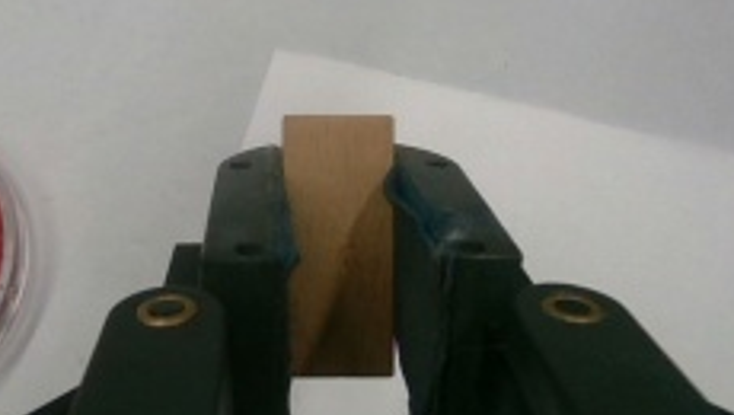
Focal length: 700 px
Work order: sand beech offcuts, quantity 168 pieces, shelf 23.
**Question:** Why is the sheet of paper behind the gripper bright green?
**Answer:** The sheet of paper isn't green; it is white.

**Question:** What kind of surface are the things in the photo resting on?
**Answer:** A plain, pale surface

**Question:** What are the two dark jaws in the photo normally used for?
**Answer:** They are used for gripping and holding objects.

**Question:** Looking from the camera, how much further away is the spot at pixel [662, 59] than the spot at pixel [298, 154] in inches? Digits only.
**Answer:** 3.8

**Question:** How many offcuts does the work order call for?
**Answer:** 168 pieces

